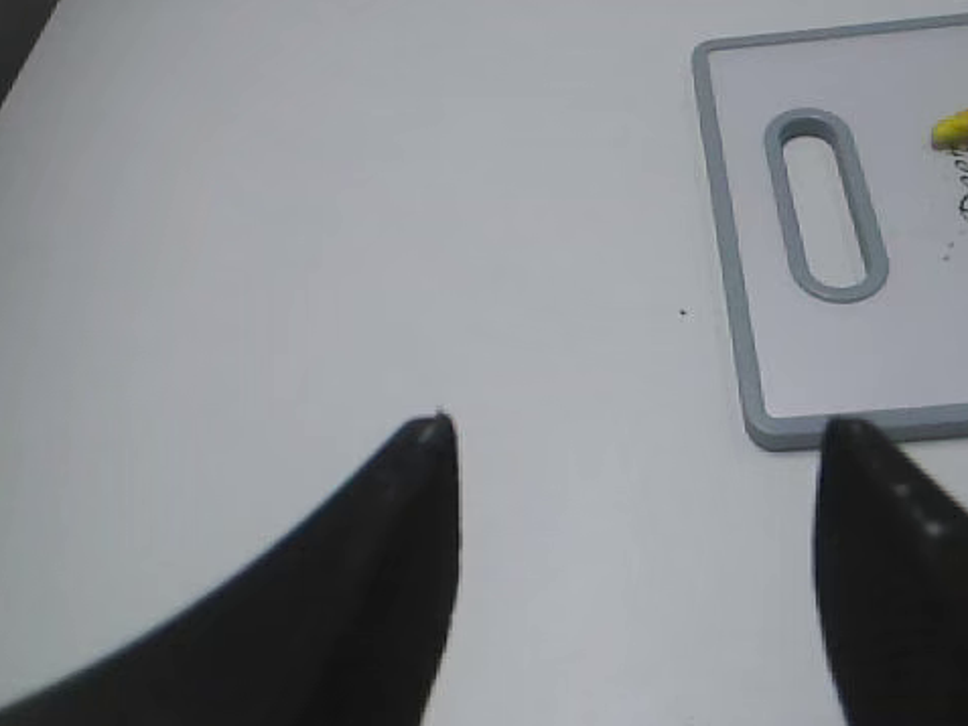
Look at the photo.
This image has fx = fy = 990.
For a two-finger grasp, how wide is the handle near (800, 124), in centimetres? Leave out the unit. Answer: 4.0
